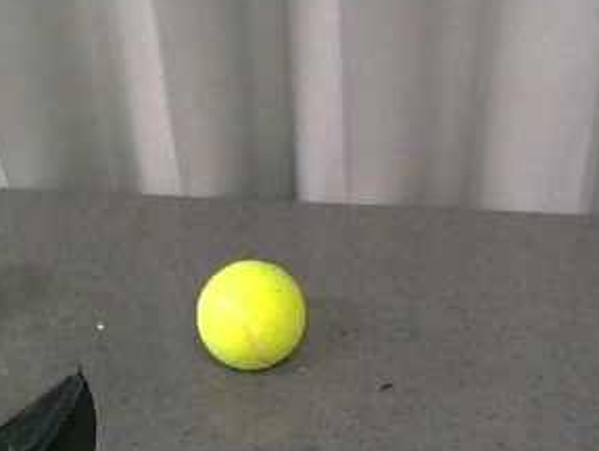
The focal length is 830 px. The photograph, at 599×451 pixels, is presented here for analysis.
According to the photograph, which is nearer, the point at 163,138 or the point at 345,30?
the point at 345,30

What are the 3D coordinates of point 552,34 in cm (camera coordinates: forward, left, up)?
(62.5, -19.4, 14.7)

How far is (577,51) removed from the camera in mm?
626

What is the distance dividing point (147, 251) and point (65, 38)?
0.193 metres

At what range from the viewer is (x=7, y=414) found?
0.508 meters

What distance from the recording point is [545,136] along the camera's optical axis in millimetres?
674

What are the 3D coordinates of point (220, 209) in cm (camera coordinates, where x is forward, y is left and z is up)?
(72.9, 6.8, 1.4)

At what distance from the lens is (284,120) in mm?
717

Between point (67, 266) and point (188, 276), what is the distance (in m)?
0.097

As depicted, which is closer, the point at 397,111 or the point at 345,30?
the point at 345,30

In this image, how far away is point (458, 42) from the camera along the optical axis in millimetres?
661

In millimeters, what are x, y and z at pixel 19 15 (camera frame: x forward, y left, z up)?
(678, 222, 168)

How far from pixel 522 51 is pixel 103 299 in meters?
0.369

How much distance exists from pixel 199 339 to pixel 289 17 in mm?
265

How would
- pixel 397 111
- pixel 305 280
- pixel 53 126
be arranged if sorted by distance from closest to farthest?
pixel 305 280 < pixel 397 111 < pixel 53 126

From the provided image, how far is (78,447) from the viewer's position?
9.6cm

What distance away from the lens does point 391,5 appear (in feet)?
2.079

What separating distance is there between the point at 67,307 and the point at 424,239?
281mm

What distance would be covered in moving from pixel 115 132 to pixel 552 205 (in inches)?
15.25

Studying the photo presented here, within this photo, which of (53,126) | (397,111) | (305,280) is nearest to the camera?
(305,280)

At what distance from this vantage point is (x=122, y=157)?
0.755 m

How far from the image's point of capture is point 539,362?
534mm

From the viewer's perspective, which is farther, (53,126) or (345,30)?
(53,126)
